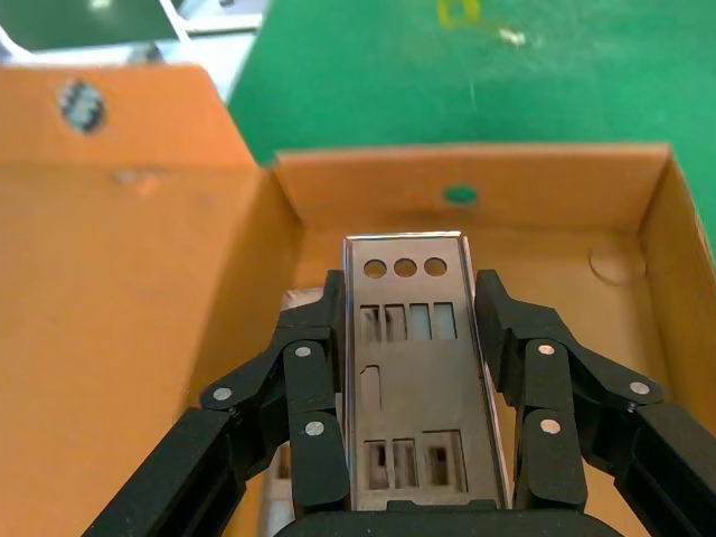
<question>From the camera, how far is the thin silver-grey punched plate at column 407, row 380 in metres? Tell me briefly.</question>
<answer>It's 0.151 metres away.</answer>
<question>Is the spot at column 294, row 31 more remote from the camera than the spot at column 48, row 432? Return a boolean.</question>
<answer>true</answer>
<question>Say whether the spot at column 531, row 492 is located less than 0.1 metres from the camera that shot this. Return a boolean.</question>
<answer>true</answer>
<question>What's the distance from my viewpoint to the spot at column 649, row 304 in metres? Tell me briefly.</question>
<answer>It's about 0.241 metres away.</answer>
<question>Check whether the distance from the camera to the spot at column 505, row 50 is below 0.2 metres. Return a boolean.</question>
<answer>false</answer>
